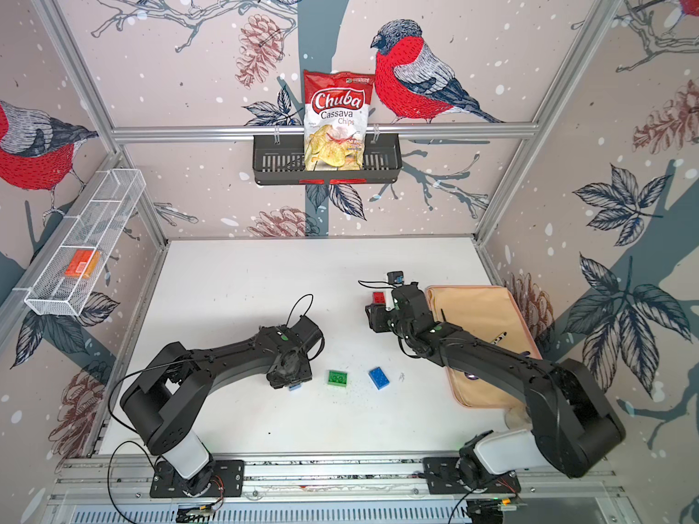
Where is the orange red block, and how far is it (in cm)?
(82, 264), 72.3 cm
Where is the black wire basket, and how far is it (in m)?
(278, 159), 0.963 m
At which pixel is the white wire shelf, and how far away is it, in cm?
(61, 283), 71.6 cm
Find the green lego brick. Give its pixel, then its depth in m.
(337, 378), 0.894 m
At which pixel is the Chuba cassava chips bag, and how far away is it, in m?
(336, 104), 0.864 m
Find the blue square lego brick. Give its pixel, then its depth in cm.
(379, 378), 87.7 cm
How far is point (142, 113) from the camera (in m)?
0.914
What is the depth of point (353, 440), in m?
0.814
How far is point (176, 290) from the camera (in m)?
1.101
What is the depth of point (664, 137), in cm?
63.2
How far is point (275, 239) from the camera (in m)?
1.268
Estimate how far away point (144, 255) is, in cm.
118.2
